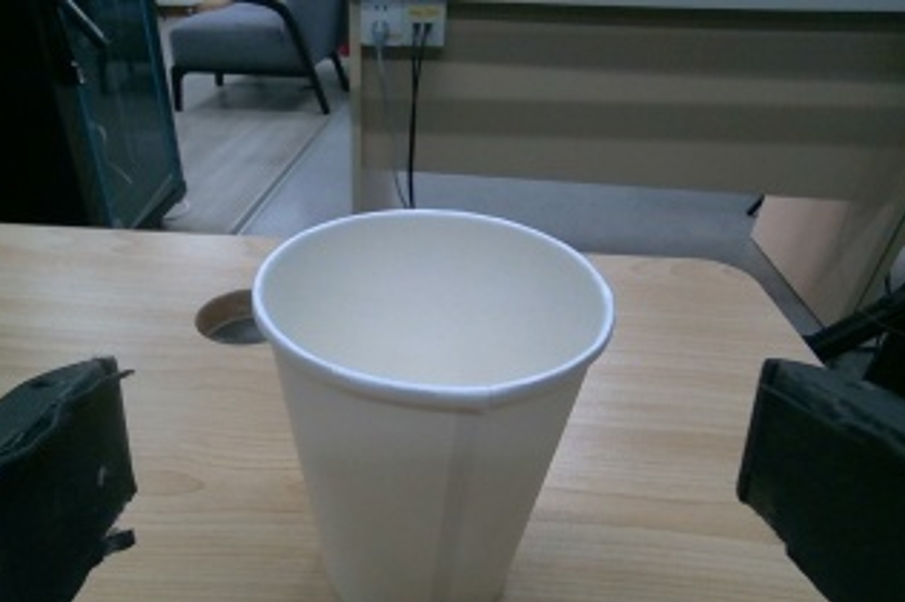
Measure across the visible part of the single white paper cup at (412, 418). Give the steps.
Physical span ~ 6.1 cm
Opposite edges: (299, 451), (585, 370)
Apparent span = sqrt((585 - 299)**2 + (451 - 370)**2) = 297 px
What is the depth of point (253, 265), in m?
0.332
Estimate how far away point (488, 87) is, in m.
1.293
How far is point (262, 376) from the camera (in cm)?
25.2
